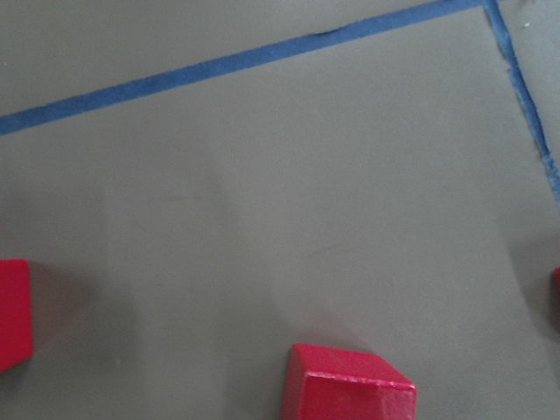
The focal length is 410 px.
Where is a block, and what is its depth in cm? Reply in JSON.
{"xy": [16, 341], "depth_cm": 19.3}
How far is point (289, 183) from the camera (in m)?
0.226
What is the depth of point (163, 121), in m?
0.224
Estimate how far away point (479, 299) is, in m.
0.228
